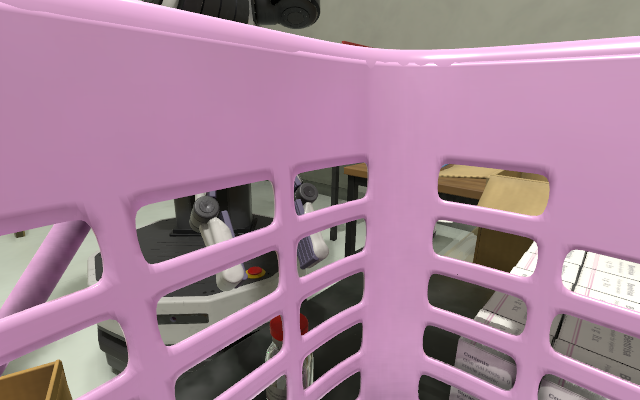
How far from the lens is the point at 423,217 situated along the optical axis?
170 millimetres

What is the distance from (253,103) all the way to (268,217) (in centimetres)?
103.3

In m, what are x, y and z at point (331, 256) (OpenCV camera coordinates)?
(0.049, 0.242, 1.429)

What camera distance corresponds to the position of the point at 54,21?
0.242 ft

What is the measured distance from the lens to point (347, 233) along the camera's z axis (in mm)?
1055

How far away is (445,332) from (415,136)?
0.628 ft

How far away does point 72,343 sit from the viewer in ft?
2.951

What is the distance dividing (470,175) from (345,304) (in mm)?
266

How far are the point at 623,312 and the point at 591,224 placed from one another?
0.035 meters

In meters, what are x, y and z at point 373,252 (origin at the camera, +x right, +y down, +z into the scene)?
(0.028, 0.027, 0.172)

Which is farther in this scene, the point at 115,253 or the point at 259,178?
the point at 259,178

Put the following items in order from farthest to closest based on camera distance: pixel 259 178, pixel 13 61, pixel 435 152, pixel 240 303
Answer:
pixel 240 303
pixel 435 152
pixel 259 178
pixel 13 61

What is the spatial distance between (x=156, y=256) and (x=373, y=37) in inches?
64.44

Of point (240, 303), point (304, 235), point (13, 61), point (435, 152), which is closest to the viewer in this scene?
point (13, 61)

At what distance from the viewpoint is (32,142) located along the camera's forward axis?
0.073m

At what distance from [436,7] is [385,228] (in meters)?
1.814

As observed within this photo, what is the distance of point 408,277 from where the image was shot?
17.5 cm

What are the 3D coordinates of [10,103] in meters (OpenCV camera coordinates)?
(-0.065, -0.020, 0.070)

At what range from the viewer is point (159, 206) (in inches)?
80.44

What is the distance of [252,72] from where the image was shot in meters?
0.114

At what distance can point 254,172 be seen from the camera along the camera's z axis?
0.119 m

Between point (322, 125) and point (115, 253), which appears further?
point (322, 125)
